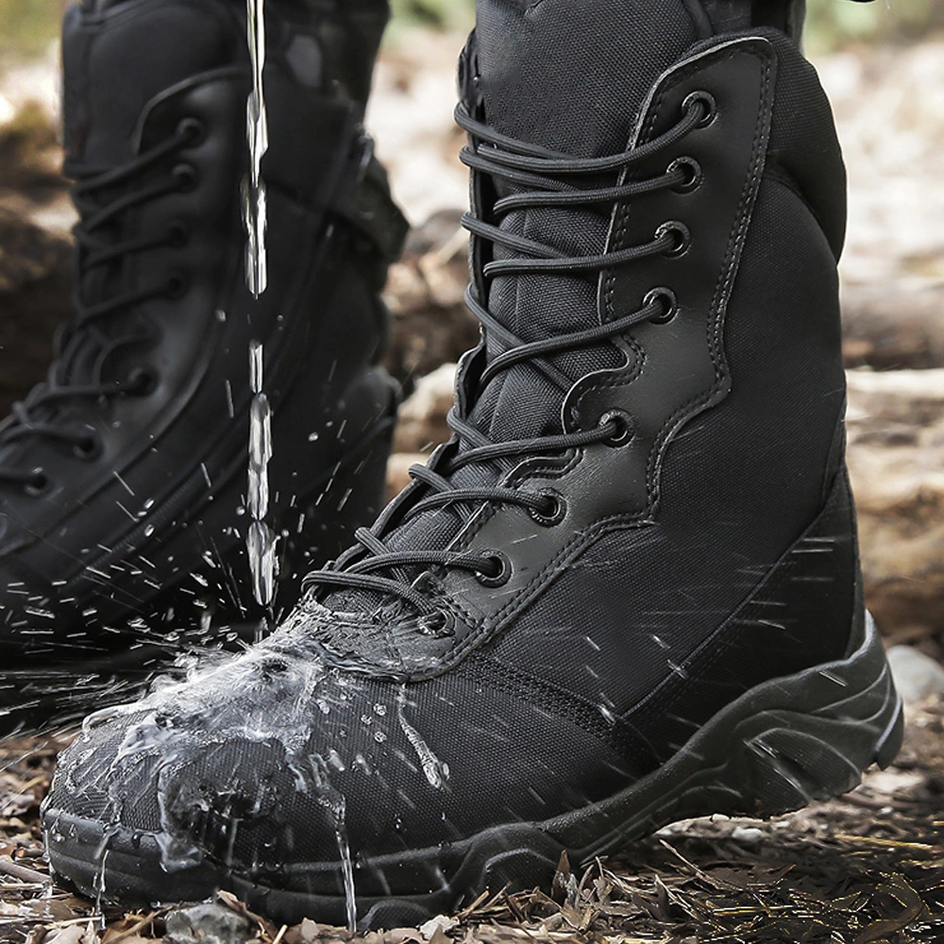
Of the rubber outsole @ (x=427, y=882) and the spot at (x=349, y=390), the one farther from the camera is the spot at (x=349, y=390).
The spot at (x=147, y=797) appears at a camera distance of 55.6cm.
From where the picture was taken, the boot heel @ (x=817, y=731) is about 65.4cm away.
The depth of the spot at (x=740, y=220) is 61.7cm.
